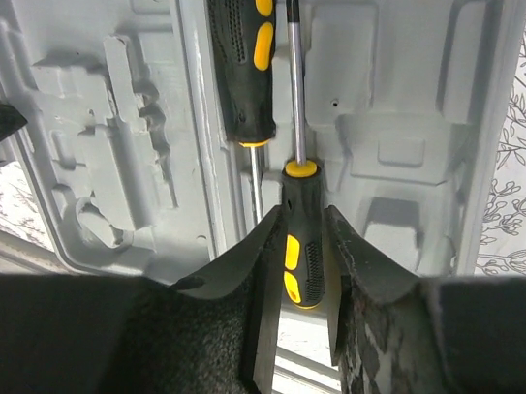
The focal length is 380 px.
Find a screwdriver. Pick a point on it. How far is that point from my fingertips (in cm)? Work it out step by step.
Where the fingertips would meet: pixel (303, 213), depth ~ 14.9 cm
Screwdriver: pixel (240, 2), depth ~ 14.1 cm
Forward = object depth - fingertip depth = 14.1 - 14.9 = -0.8 cm
Right of the fingertips ~ -2.4 cm
Down from the fingertips ~ -8.0 cm
Straight-line distance = sqrt(forward**2 + right**2 + down**2) = sqrt((-0.8)**2 + (-2.4)**2 + (-8.0)**2) = 8.4 cm
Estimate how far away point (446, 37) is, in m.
0.142
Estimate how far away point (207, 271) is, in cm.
8.2
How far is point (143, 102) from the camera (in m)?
0.184
